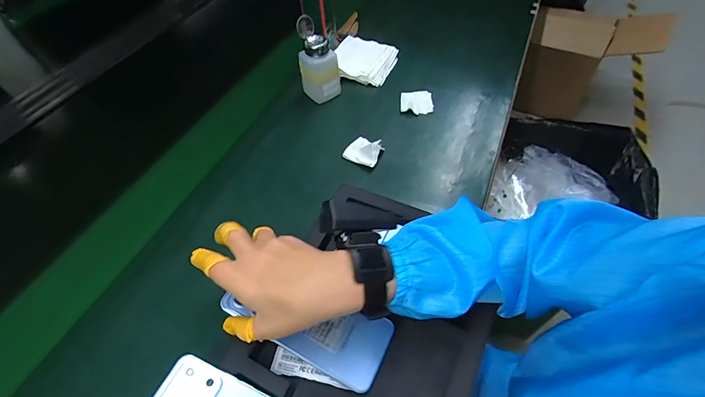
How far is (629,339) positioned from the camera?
25.7cm

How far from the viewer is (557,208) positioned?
322 mm

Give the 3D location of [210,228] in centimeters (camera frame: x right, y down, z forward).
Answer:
(-18.6, 3.9, 49.5)

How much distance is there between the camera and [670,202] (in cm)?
154.1

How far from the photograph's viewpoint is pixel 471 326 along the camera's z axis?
0.365 metres

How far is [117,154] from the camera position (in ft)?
3.703

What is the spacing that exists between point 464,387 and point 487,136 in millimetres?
360

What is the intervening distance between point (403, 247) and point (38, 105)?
1.132 metres

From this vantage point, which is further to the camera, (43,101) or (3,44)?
(3,44)

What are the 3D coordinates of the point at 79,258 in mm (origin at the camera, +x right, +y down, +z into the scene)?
(-510, 111, 704)

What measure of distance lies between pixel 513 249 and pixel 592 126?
1.856ft

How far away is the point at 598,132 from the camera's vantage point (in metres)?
0.751

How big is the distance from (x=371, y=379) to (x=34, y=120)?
114.5cm

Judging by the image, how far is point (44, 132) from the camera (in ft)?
3.355

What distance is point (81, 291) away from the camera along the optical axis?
69.5cm

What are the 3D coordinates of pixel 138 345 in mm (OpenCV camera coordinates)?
(-228, 157, 403)

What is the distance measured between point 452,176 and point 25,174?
3.686 ft

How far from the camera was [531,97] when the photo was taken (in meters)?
1.507

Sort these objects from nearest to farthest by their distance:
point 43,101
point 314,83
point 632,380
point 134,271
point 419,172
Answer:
point 632,380
point 134,271
point 419,172
point 314,83
point 43,101

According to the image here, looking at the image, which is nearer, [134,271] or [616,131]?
[134,271]

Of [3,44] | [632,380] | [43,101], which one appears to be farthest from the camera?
[3,44]

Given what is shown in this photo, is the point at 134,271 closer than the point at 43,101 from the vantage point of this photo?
Yes

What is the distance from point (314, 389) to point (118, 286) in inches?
9.78
